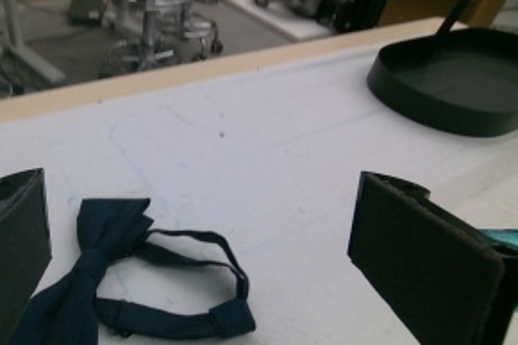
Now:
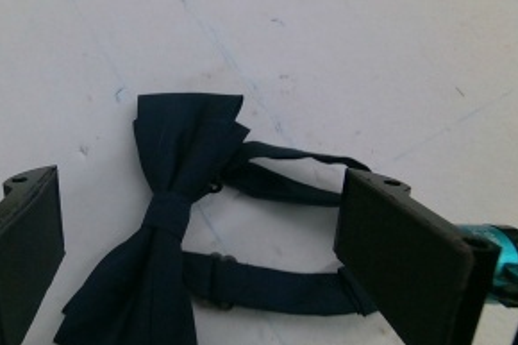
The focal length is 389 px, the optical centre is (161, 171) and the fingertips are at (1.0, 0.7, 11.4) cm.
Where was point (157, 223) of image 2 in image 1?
[81, 266]
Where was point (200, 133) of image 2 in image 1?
[119, 217]
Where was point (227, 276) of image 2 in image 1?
[129, 313]
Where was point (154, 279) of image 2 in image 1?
[72, 299]
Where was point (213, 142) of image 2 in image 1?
[127, 223]
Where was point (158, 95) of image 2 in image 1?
[95, 199]
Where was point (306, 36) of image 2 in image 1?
[201, 174]
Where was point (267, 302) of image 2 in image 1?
[156, 332]
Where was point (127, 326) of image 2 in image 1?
[49, 333]
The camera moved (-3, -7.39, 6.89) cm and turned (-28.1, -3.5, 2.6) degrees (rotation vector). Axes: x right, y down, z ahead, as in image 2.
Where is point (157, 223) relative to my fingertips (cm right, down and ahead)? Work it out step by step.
Same point in image 1: (81, 266)
Lens distortion: small
With the camera's turn undone = (81, 266) rotated by (28.1, 3.5, -2.6) degrees = (106, 74)
Shift in y = 74 - 223 = -149 px
Pixels from centre = 74 - 171 = -97 px
Depth = (focal length * move down - pixels from centre * move ahead) / shift = (389 * (-7.39) - (-97) * 6.89) / (-149) = (-2874.71 - (-668.33)) / (-149) = -2206.38 / (-149) = 14.8 cm
Right of the camera = (x - centre x) * depth / focal length = (157 - 161) * 14.8 / 389 = -0.2 cm
Down from the camera = (y - centre y) * depth / focal length = (223 - 171) * 14.8 / 389 = 2.0 cm
From the fingertips = (right, down, depth) - fingertips = (-0.2, 2.0, 14.8) - (1.0, 0.7, 11.4) = (-1.2, 1.3, 3.4) cm
Would closing now pinch that exact spot? no
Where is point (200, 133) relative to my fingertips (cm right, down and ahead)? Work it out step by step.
Same point in image 1: (119, 217)
Lens distortion: small
With the camera's turn undone = (119, 217) rotated by (28.1, 3.5, -2.6) degrees = (139, 21)
Shift in y = 21 - 133 = -112 px
Pixels from centre = 21 - 171 = -150 px
Depth = (focal length * move down - pixels from centre * move ahead) / shift = (389 * (-7.39) - (-150) * 6.89) / (-112) = (-2874.71 - (-1033.5)) / (-112) = -1841.21 / (-112) = 16.4 cm
Right of the camera = (x - centre x) * depth / focal length = (200 - 161) * 16.4 / 389 = 1.6 cm
Down from the camera = (y - centre y) * depth / focal length = (133 - 171) * 16.4 / 389 = -1.6 cm
From the fingertips = (right, down, depth) - fingertips = (1.6, -1.6, 16.4) - (1.0, 0.7, 11.4) = (0.6, -2.3, 5.0) cm
Would closing now pinch that exact spot? no
